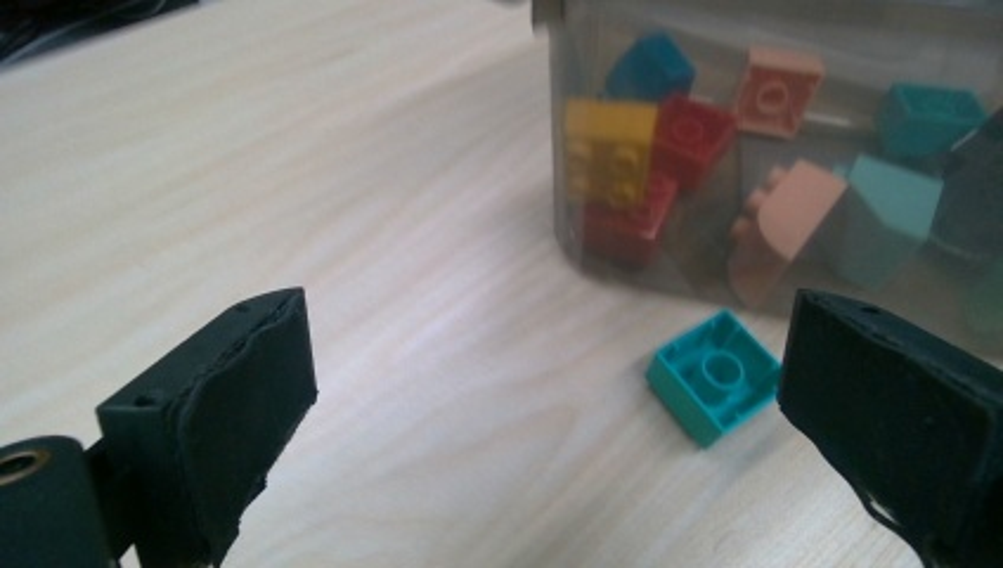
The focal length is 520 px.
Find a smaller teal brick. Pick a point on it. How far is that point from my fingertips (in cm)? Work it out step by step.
Where the fingertips would meet: at (544, 318), depth ≈ 11.4 cm
Smaller teal brick: at (713, 372), depth ≈ 17.2 cm
Ahead = object depth - fingertip depth = 17.2 - 11.4 = 5.8 cm
Right of the fingertips ≈ 6.2 cm
Down from the fingertips ≈ 2.2 cm
Total distance = √(ahead² + right² + down²) = √(5.8² + 6.2² + 2.2²) = 8.8 cm
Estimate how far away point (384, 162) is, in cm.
25.3
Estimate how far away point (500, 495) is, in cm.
16.5
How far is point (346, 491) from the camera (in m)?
0.17
